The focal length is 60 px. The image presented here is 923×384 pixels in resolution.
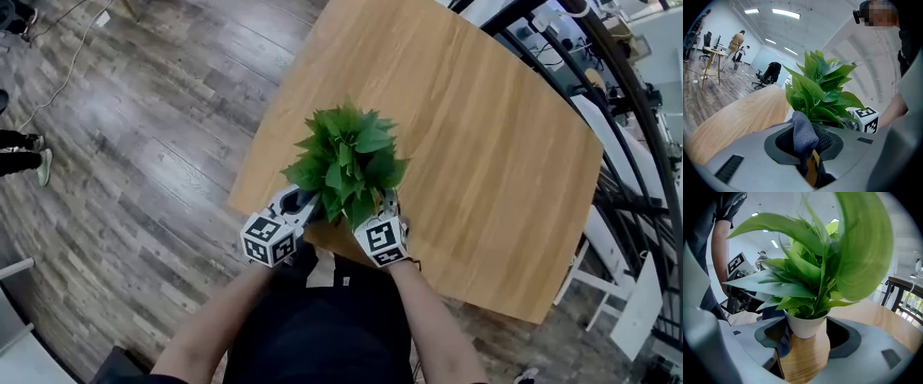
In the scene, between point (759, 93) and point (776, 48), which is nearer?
point (759, 93)

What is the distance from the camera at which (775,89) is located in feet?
1.763

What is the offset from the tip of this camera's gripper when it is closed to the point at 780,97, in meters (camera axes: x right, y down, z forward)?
(-0.187, -0.036, 0.332)

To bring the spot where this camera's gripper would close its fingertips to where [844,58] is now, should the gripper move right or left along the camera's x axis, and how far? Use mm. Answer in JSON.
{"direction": "right", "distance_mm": 2448}

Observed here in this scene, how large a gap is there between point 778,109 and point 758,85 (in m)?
2.178

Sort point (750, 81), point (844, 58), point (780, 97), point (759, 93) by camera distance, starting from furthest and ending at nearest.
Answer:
point (844, 58), point (750, 81), point (780, 97), point (759, 93)

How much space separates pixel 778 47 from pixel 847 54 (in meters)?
5.361

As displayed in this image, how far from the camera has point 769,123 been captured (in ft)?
0.573

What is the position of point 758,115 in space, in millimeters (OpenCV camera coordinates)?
(-164, 72, 172)

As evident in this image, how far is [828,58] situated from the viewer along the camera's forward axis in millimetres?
3377

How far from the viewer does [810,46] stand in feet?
10.737

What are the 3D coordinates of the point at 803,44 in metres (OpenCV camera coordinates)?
(0.086, -3.749, 3.274)

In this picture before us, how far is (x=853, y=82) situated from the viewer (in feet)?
12.077

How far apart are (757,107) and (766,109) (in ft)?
0.129

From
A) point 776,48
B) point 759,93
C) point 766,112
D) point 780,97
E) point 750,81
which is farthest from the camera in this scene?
point 776,48

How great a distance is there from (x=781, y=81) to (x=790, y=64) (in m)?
1.897

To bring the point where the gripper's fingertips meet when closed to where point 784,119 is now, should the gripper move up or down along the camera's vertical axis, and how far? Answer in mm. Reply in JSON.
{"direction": "down", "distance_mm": 56}

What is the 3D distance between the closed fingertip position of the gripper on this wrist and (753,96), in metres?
0.295

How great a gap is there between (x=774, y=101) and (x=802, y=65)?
5.521 meters

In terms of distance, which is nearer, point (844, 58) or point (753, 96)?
point (753, 96)

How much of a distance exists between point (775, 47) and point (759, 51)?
5.346 feet

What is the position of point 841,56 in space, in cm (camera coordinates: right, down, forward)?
(228.8, -227.4, 254.2)

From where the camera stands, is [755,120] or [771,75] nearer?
[755,120]

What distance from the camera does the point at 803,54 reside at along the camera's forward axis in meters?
4.288

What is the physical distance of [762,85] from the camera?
75.46 inches

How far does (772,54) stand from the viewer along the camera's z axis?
166.49 inches

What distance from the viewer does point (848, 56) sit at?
2.229 metres
